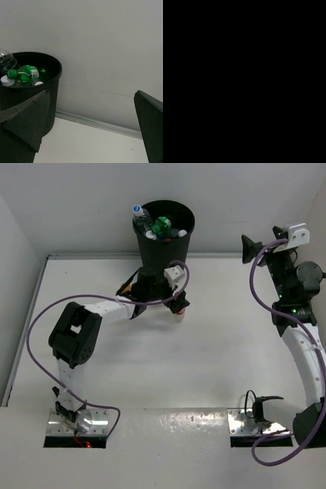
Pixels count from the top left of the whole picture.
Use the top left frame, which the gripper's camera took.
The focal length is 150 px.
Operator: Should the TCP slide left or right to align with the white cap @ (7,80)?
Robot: left
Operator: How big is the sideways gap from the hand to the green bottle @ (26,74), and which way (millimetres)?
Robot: 227 millimetres left
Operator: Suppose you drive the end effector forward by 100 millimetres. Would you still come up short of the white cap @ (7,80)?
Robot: yep
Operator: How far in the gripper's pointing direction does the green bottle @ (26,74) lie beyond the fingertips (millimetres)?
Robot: 254 millimetres
